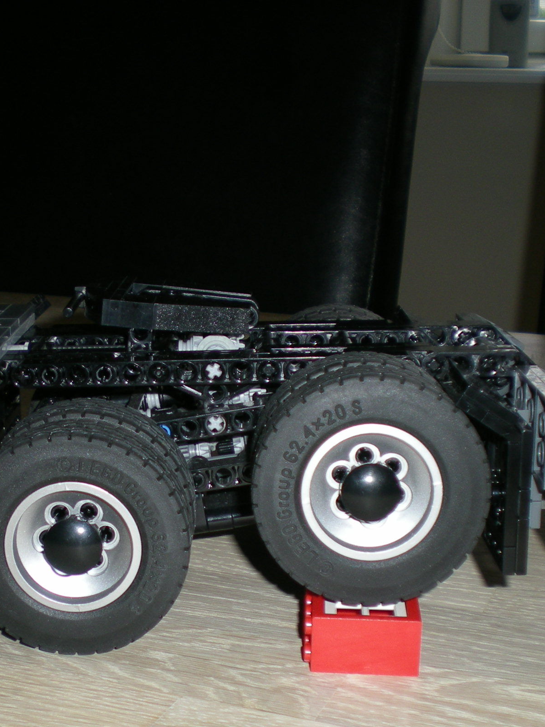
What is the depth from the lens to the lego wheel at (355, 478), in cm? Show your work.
Opposite edges: (370, 352), (370, 604)
Actual size across the view ≈ 7.1 cm
Apparent size = 604 − 352 = 252 px
Focal length ≈ 1300 px
Depth = focal length × actual size ÷ apparent size = 1300 × 7.1 ÷ 252 = 36.6 cm
